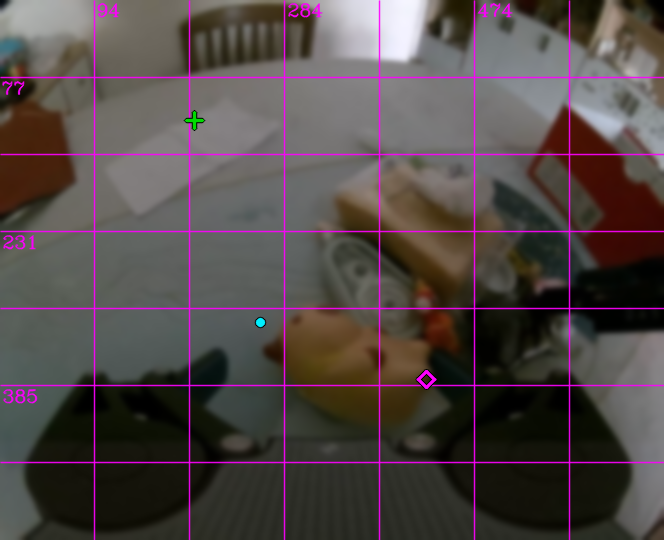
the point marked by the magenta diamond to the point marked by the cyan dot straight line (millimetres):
104
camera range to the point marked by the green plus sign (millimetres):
299
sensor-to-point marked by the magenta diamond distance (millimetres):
122
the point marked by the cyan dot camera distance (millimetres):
183
